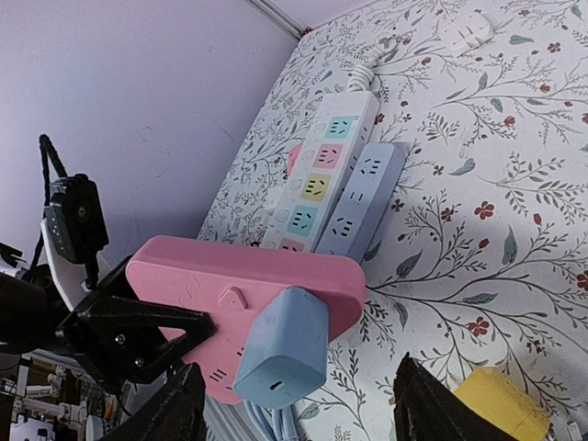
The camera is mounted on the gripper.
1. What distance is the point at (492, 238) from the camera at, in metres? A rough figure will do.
~0.22 metres
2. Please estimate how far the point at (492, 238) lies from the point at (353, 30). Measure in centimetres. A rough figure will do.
~50 centimetres
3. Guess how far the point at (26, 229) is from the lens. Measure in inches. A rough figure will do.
~20 inches
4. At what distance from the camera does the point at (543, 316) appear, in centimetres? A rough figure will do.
~16 centimetres
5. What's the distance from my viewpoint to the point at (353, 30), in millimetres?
~537 millimetres
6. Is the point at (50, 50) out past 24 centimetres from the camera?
Yes
